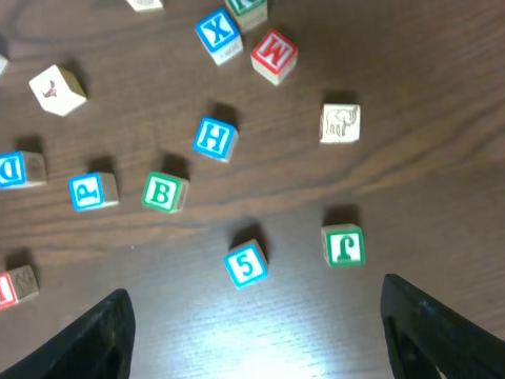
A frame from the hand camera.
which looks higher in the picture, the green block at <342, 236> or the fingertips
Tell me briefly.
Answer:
The green block at <342, 236> is higher in the picture.
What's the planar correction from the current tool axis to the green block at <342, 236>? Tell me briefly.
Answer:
It's 7.9 cm to the right and 8.5 cm down.
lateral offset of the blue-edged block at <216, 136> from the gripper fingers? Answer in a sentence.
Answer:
With respect to the gripper tips, the lateral displacement of the blue-edged block at <216, 136> is 2.8 cm to the left.
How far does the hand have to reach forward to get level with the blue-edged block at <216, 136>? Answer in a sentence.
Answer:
For the fingertips to be even with the blue-edged block at <216, 136>, the arm must advance 21.5 cm.
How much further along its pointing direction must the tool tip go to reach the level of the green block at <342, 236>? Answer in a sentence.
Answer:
The approach-axis offset between the TCP and the green block at <342, 236> is 17.3 cm.
